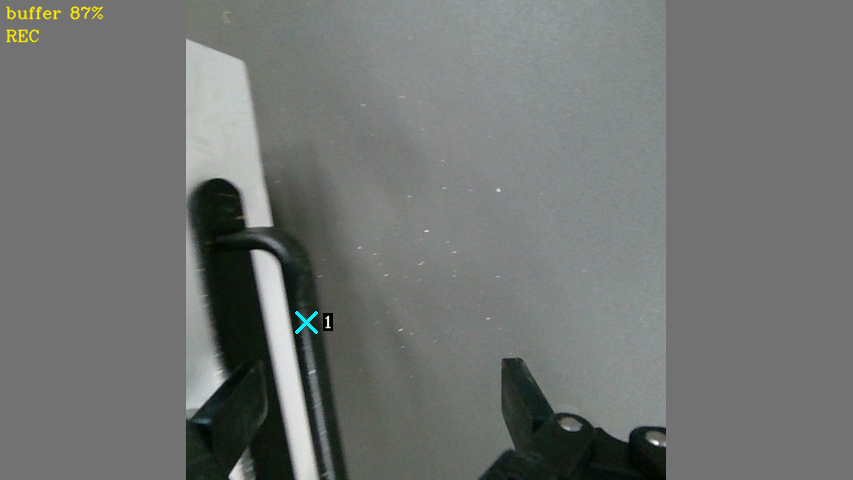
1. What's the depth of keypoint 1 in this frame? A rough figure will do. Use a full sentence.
Seen from the camera, keypoint 1 lies at a depth of 16 centimetres.
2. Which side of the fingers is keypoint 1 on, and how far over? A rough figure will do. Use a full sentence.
The side-to-side move that centers the gripper on keypoint 1 is 3 centimetres left.
